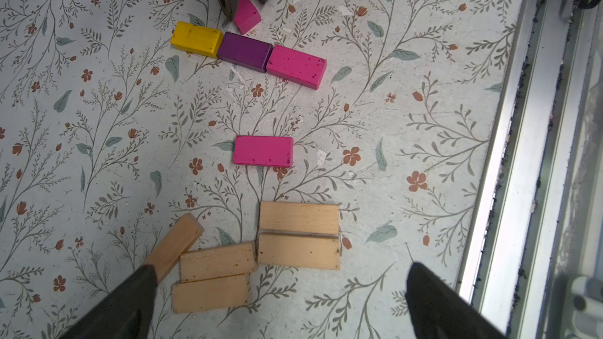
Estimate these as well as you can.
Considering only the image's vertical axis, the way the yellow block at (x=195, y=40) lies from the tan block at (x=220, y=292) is up.
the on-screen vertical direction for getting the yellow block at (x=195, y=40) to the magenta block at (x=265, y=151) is down
